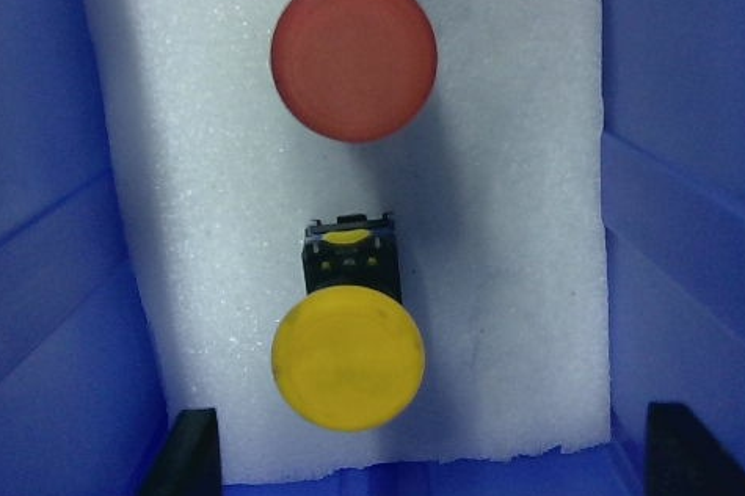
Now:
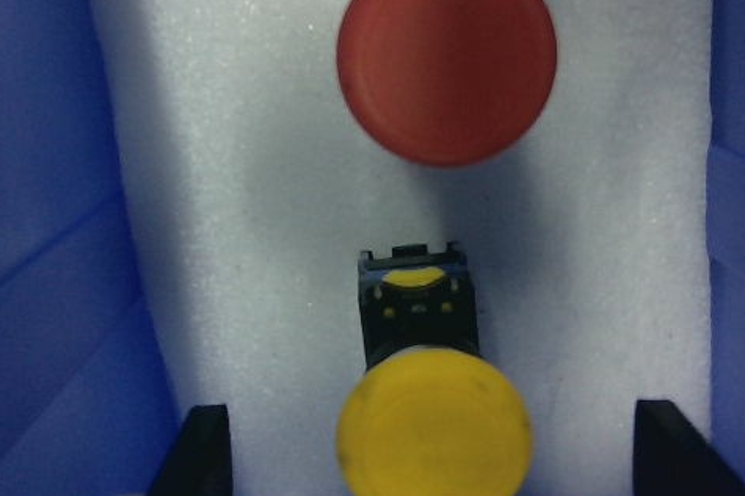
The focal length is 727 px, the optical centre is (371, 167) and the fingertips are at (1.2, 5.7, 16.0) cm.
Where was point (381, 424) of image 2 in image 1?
[304, 343]
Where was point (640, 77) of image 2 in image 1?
[543, 74]
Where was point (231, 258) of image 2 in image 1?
[203, 225]
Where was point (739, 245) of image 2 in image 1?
[626, 217]
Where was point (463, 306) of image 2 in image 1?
[385, 261]
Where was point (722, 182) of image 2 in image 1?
[612, 164]
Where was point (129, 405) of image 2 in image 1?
[116, 346]
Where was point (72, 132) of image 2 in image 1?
[70, 118]
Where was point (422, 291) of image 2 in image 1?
[352, 247]
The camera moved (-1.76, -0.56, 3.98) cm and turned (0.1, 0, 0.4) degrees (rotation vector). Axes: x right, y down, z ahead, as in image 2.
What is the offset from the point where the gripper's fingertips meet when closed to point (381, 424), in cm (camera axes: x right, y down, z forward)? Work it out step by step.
Same point in image 1: (304, 343)
Lens distortion: small
Corrected for the turn = (304, 343) rotated by (-0.1, 0, -0.4) degrees = (305, 345)
Parallax in y = 345 − 424 = -79 px
Pixels from centre = 345 − 167 = 178 px
Depth = (focal length × move down − pixels from centre × move ahead) ÷ parallax = (727 × (-0.56) − 178 × 3.98) ÷ (-79) = (-407.12 − 708.44) ÷ (-79) = -1115.56 ÷ (-79) = 14.1 cm
Right of the camera = (x − centre x) × depth ÷ focal length = (381 − 371) × 14.1 ÷ 727 = 0.2 cm
Down from the camera = (y − centre y) × depth ÷ focal length = (424 − 167) × 14.1 ÷ 727 = 5.0 cm
Offset = (right, down, depth) − fingertips = (0.2, 5.0, 14.1) − (1.2, 5.7, 16.0) = (-1.0, -0.7, -1.9) cm
If I closed now, would that point be between the fingertips? yes
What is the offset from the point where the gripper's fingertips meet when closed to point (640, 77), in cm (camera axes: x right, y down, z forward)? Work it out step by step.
Same point in image 1: (543, 74)
Lens distortion: small
Corrected for the turn = (543, 74) rotated by (-0.1, 0, -0.4) degrees = (542, 74)
Parallax in x = 542 − 640 = -98 px
Pixels from centre = 542 − 371 = 171 px
Depth = (focal length × move right − pixels from centre × move ahead) ÷ parallax = (727 × (-1.76) − 171 × 3.98) ÷ (-98) = (-1279.52 − 680.58) ÷ (-98) = -1960.1 ÷ (-98) = 20.0 cm
Right of the camera = (x − centre x) × depth ÷ focal length = (640 − 371) × 20.0 ÷ 727 = 7.4 cm
Down from the camera = (y − centre y) × depth ÷ focal length = (77 − 167) × 20.0 ÷ 727 = -2.5 cm
Offset = (right, down, depth) − fingertips = (7.4, -2.5, 20.0) − (1.2, 5.7, 16.0) = (6.2, -8.2, 4.0) cm
If I closed now, would that point be between the fingertips? no
